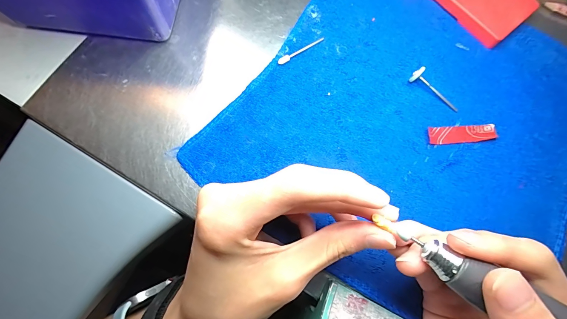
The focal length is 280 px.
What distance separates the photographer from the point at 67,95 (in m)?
0.233

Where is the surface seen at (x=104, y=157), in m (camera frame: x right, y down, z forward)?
(-0.141, -0.002, 0.223)

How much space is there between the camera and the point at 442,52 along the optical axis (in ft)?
0.820

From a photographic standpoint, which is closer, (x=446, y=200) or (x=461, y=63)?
(x=446, y=200)

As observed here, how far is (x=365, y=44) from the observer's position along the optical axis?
0.249 metres

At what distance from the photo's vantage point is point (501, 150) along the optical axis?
0.228 metres

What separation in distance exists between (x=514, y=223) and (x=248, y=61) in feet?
0.806

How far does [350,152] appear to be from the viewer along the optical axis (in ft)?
0.740

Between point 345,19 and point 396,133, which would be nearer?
point 396,133

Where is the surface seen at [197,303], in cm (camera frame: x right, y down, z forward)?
(-4.8, 8.1, 15.8)

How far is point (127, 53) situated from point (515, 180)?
0.337 m

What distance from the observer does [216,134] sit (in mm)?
225

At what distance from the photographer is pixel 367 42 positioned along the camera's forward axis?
250mm

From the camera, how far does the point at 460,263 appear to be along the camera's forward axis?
132 millimetres

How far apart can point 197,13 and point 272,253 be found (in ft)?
0.724

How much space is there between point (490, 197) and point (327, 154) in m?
0.129

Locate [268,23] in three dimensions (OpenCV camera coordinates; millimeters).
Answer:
(-14, -123, 254)

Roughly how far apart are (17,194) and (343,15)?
0.334 meters

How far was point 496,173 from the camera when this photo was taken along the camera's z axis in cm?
22.3

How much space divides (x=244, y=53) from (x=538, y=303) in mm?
242

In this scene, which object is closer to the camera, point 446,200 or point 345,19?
point 446,200
